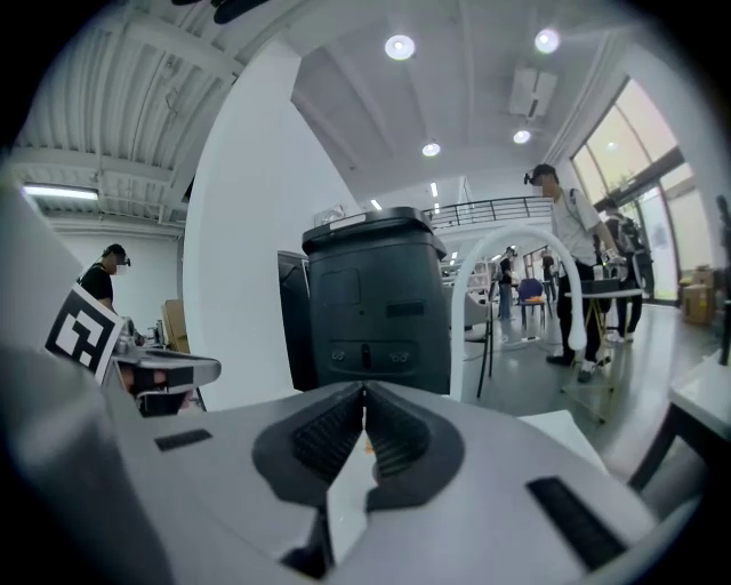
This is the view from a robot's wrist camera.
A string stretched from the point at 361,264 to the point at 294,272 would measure 499 mm.
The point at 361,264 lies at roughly 576 mm from the camera.
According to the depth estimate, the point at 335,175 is 2358 mm from the camera.
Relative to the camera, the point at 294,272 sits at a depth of 899 mm.
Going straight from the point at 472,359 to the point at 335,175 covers 3107 mm.
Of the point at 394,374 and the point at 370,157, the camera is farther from the point at 370,157.
